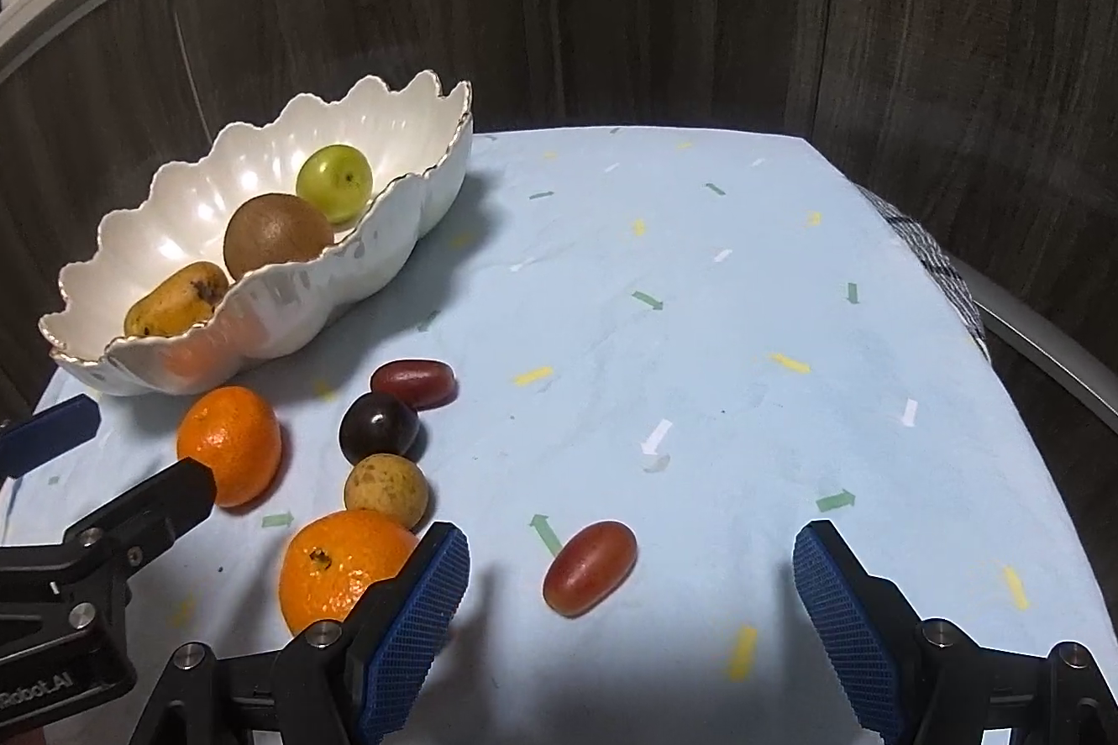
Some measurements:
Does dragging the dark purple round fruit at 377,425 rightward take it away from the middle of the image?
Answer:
No.
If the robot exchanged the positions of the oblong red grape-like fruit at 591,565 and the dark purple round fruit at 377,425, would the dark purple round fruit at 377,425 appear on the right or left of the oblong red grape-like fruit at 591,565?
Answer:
Right.
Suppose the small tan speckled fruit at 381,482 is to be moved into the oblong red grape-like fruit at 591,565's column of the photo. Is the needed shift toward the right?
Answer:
Yes.
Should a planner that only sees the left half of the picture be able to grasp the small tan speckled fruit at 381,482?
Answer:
Yes.
